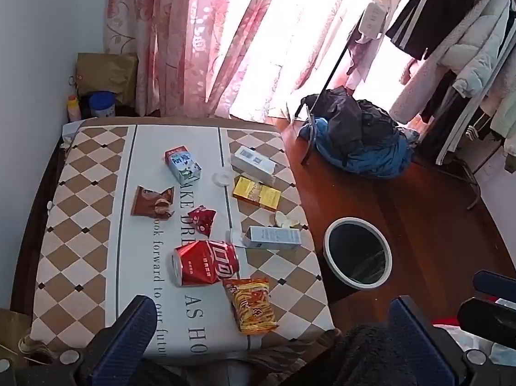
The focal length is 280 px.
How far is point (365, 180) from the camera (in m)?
1.478
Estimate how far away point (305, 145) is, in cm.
149.8
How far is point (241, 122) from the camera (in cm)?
76.4
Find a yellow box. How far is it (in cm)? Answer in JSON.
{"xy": [249, 191], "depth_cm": 61.5}
